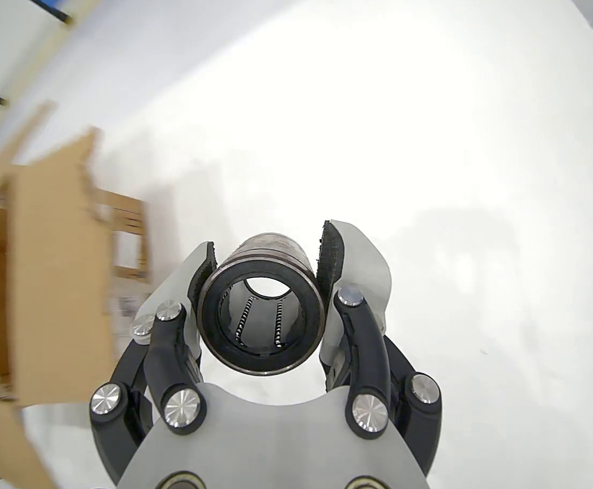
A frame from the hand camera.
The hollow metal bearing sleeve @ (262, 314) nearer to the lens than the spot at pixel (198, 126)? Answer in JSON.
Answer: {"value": true}
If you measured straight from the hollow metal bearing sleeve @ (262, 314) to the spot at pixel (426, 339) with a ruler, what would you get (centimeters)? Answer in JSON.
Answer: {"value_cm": 17.9}
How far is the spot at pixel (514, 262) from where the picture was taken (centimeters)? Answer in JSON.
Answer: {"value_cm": 20.7}
